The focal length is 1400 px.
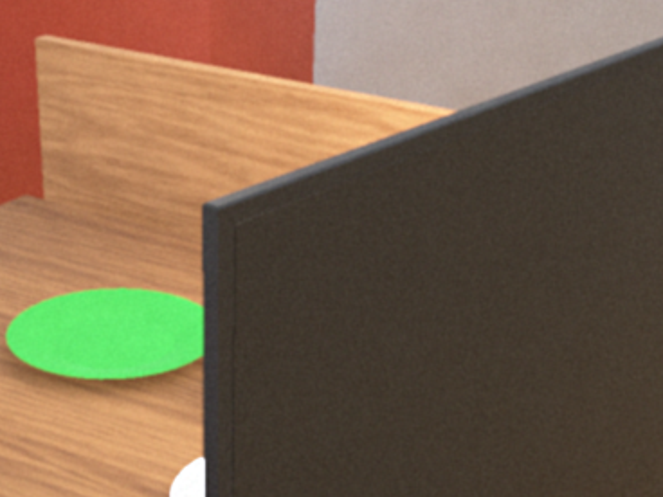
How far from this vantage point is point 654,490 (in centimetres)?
95.1

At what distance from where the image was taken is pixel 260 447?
57.0 cm

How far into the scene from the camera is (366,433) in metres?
0.634

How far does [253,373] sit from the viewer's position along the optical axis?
1.815 feet

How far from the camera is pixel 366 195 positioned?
58.4 cm

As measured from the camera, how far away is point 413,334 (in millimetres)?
643

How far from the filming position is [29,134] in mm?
2449

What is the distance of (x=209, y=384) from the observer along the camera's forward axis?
0.541m

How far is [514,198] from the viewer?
2.247 ft
